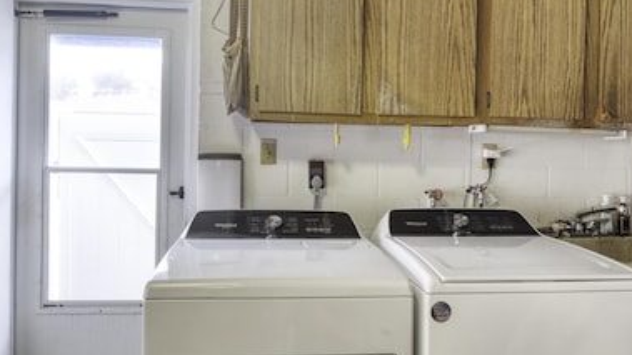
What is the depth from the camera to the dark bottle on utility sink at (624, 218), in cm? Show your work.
Opposite edges: (623, 195), (626, 235)
Real size across the line of sight ≈ 18.9 cm
Size in pixels = √((626 - 623)² + (235 - 195)²) = 40 px
Focal length ≈ 440 px
Distance from the camera = focal length · real size / size in pixels = 440 · 18.9 / 40 = 207.9 cm
